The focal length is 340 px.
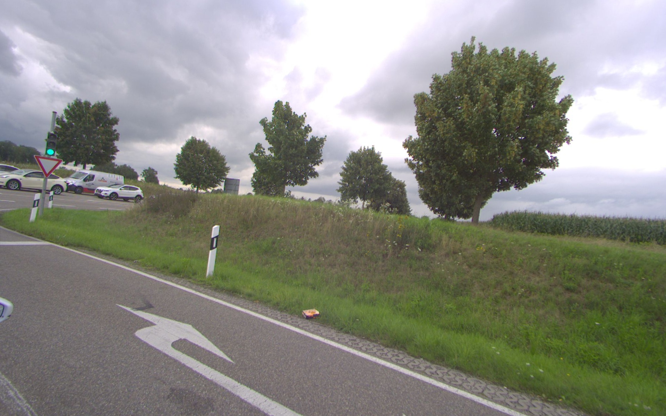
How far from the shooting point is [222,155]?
61629 millimetres

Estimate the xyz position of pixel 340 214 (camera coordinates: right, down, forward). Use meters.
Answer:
(0.18, -0.09, 10.01)

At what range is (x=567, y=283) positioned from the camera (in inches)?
244

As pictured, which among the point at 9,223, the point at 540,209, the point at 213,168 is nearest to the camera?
the point at 9,223

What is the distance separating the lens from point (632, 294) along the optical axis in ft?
18.3

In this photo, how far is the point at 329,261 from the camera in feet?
28.2

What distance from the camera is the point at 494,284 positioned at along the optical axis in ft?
21.8

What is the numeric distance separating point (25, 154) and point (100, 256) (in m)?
8.06

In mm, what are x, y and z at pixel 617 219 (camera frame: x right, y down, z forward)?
(18276, 165, 22065)

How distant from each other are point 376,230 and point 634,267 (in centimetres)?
529

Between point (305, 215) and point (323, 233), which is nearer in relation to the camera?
point (323, 233)

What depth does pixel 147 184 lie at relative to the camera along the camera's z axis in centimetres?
5484

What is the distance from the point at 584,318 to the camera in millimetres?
5430

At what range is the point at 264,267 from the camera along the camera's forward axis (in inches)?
339

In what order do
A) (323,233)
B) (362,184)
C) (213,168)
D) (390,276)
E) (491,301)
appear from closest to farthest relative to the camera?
(491,301), (390,276), (323,233), (362,184), (213,168)

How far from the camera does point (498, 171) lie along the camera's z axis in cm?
1602

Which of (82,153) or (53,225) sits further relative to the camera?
(82,153)

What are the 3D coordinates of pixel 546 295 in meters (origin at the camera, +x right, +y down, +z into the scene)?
(3.75, 1.34, 6.07)

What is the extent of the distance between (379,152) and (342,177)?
5599 millimetres

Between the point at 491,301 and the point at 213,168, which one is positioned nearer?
the point at 491,301

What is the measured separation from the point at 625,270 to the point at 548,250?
50.8 inches

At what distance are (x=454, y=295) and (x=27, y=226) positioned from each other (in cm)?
1194

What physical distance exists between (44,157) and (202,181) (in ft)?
153
